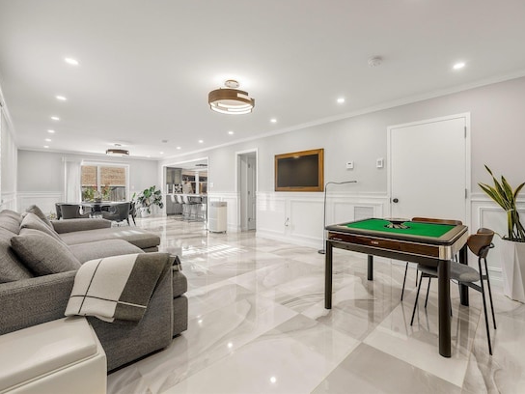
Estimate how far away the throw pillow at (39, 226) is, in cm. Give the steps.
Endpoints: (20, 225), (60, 238)
Actual span ≈ 38.6 cm
Span in pixels = √((60 − 20)² + (238 − 225)²) = 42 px
Focal length ≈ 260 px
Distance = focal length × actual span / span in pixels = 260 × 38.6 / 42 = 239.0 cm
